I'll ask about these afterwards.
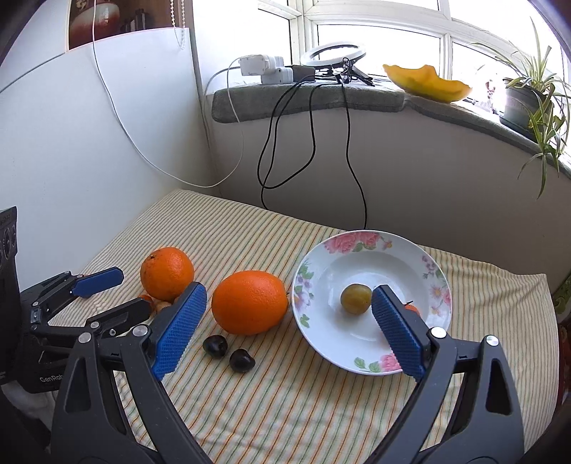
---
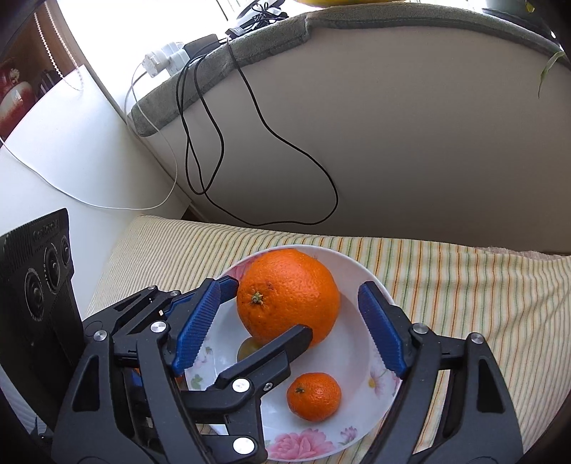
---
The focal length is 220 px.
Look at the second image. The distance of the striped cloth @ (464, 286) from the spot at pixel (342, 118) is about 23.0 centimetres.
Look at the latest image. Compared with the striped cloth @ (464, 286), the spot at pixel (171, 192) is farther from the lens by 39.6 centimetres.
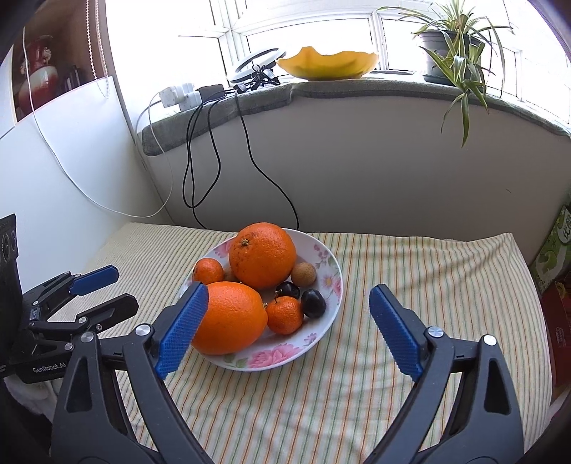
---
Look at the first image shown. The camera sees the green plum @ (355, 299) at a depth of 20.2 centimetres.
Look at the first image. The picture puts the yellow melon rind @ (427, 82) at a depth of 24.7 centimetres.
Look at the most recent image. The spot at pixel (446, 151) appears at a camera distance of 29.7 centimetres.
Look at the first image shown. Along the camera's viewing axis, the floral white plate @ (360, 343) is 18.3 centimetres out.
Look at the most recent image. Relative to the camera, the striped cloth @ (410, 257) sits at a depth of 23.6 centimetres.
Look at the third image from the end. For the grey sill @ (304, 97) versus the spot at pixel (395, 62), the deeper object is the spot at pixel (395, 62).
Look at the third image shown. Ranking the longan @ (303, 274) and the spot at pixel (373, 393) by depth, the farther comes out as the longan @ (303, 274).
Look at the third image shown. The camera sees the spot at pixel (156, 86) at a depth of 48.3 centimetres.
